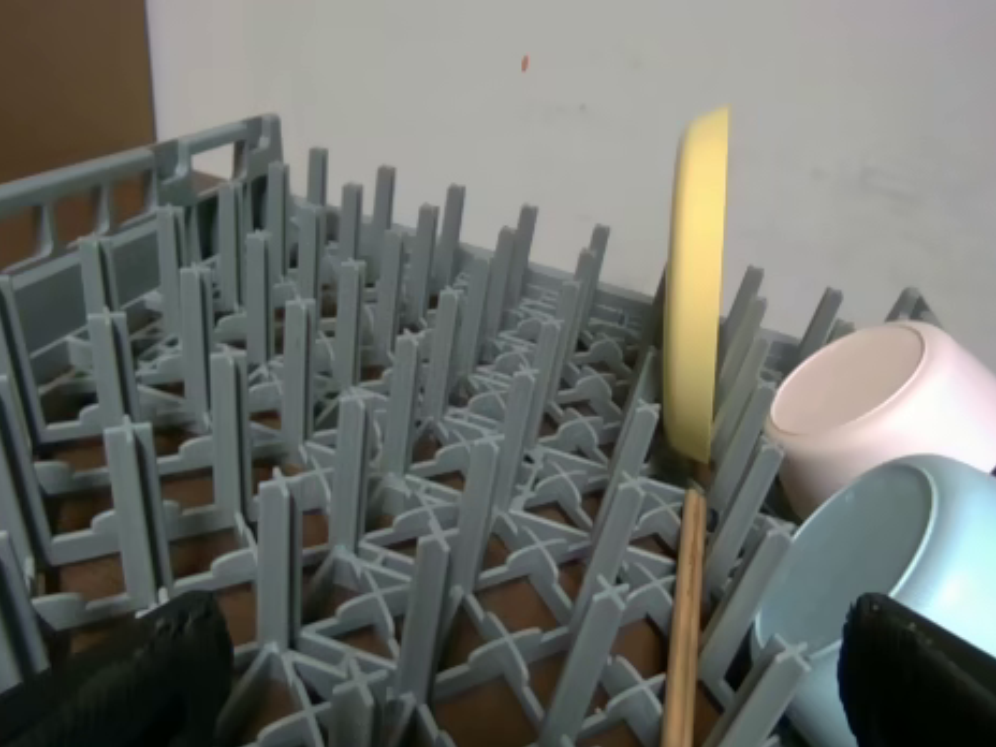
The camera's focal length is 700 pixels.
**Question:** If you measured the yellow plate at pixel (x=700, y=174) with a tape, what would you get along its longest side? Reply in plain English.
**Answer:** The physical length of the yellow plate at pixel (x=700, y=174) comes to roughly 0.152 meters.

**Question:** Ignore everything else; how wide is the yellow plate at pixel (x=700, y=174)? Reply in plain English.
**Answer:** The span of the yellow plate at pixel (x=700, y=174) from edge to edge is 0.022 meters.

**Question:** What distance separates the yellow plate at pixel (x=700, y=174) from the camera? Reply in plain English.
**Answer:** The camera depth at the yellow plate at pixel (x=700, y=174) is 0.289 meters.

